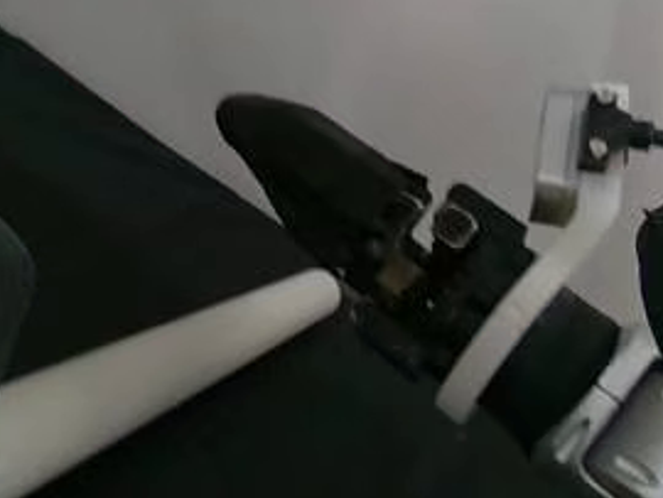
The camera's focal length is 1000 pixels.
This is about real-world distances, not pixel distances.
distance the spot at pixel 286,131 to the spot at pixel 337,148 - 18 mm
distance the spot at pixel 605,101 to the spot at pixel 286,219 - 113 mm
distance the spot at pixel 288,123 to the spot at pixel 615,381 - 128 mm
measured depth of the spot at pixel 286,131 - 332 mm
